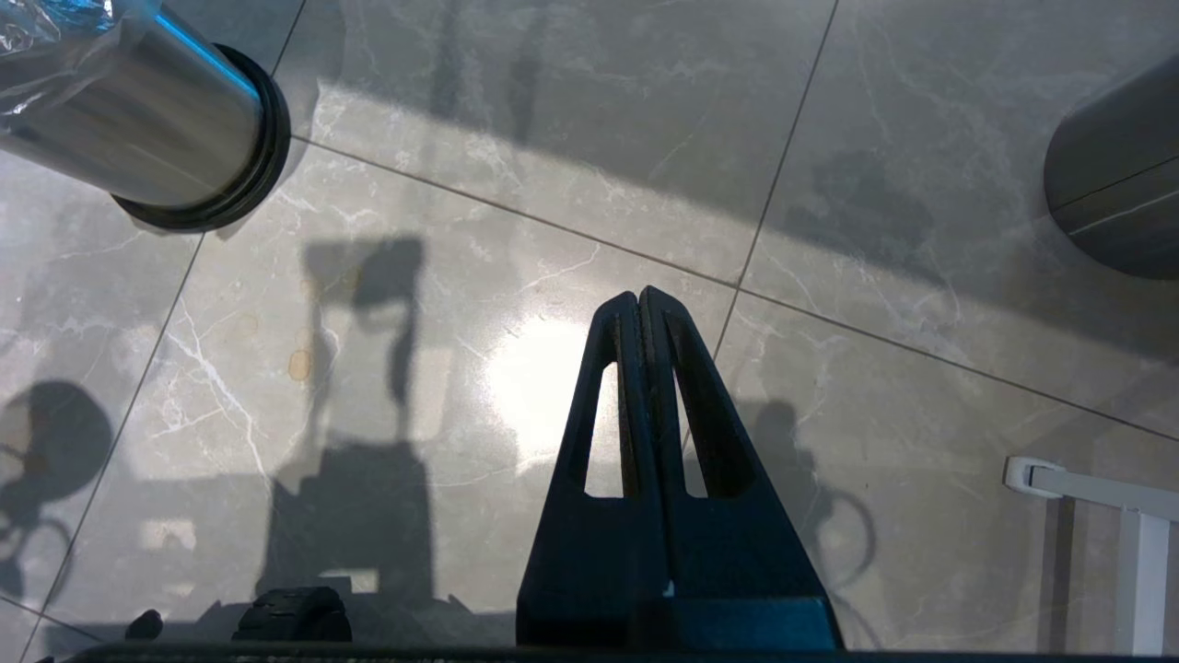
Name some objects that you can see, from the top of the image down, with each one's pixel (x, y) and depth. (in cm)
- metal trash can: [123, 98], 48.3 cm
- metal trash can: [1111, 172], 54.9 cm
- white metal frame: [1147, 514], 42.7 cm

